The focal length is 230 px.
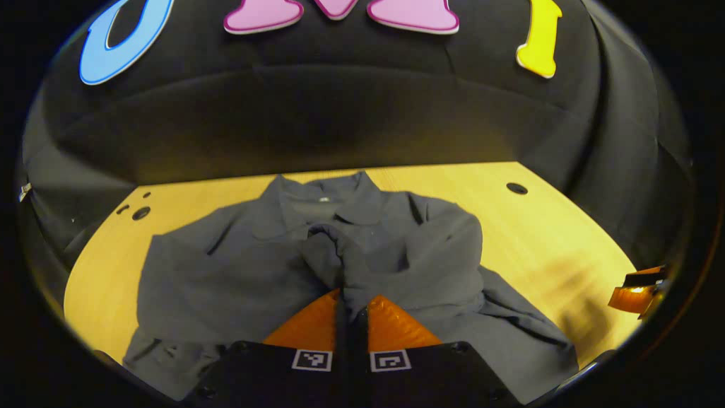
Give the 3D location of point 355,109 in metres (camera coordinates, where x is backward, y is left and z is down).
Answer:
(-0.345, 0.010, -0.176)

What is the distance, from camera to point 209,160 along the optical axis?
1.218 feet

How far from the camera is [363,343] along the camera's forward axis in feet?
0.278

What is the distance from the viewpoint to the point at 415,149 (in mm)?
439

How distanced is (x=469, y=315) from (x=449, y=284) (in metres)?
0.047

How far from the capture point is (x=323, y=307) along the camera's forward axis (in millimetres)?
119

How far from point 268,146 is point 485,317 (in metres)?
0.439

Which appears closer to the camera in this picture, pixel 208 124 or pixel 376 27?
pixel 376 27

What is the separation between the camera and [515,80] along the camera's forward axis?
31.5 cm

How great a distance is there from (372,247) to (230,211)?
0.232 m

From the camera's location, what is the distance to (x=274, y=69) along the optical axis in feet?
0.862

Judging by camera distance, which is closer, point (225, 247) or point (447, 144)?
point (225, 247)

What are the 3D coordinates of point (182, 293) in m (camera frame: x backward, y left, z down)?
(-0.179, 0.203, 0.122)

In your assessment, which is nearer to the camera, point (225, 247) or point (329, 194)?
point (225, 247)

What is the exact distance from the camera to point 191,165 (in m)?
0.368

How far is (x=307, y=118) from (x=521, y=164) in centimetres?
58.5

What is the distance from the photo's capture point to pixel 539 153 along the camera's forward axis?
48.3 centimetres

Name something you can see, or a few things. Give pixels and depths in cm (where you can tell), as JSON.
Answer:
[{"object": "grey button-up shirt", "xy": [220, 278], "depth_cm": 21.4}, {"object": "wooden table", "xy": [552, 242]}, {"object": "collar", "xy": [326, 196], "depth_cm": 37.8}]
